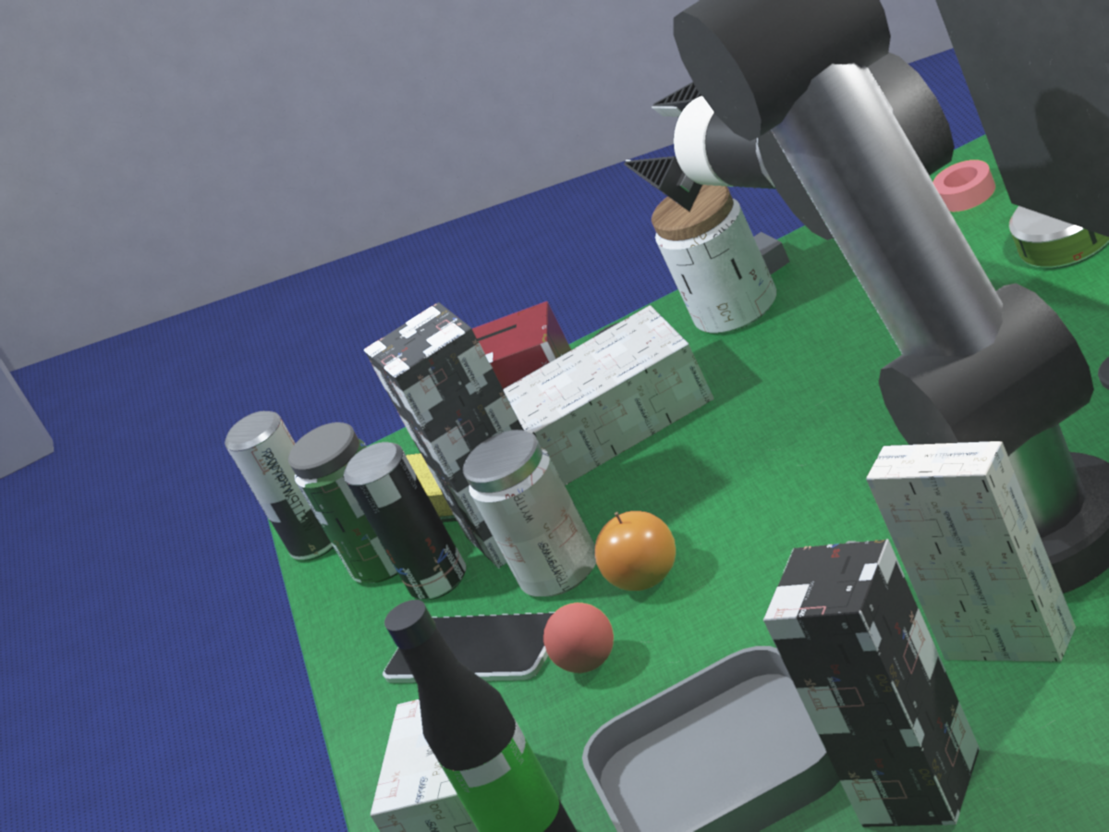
What depth does the camera see the can at (276, 483) at (metres)?
=> About 2.22 m.
Can you tell how far the box at (610, 393) is from the camera (metres)?
=> About 2.18 m.
From this vantage point, how far off is the bottle at (474, 734) (metres)?
=> About 1.72 m.
